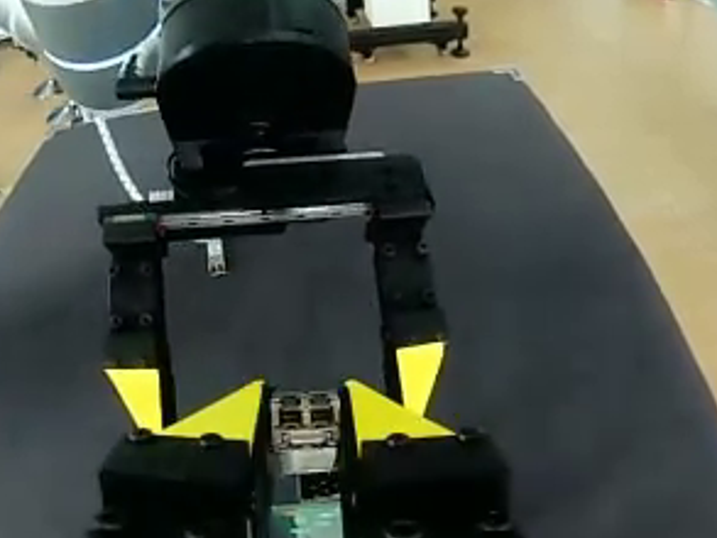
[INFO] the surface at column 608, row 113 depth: 189.9 centimeters.
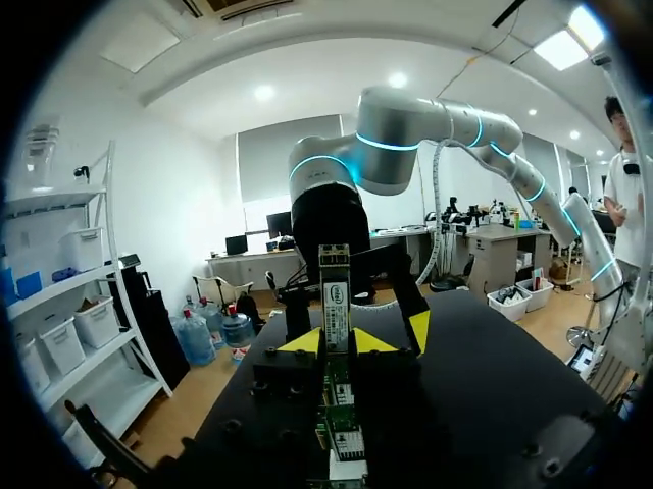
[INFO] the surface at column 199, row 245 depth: 230.3 centimeters.
